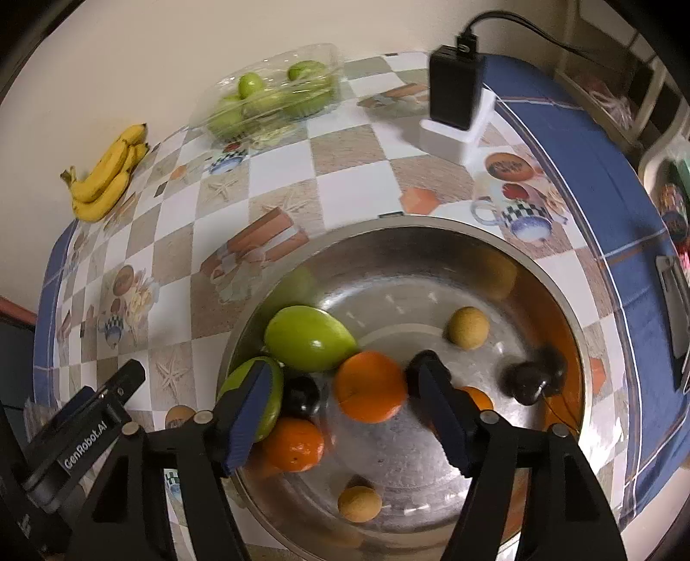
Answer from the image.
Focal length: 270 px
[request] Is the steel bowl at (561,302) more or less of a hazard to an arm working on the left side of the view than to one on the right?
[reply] less
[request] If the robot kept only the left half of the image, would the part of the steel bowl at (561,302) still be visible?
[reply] no
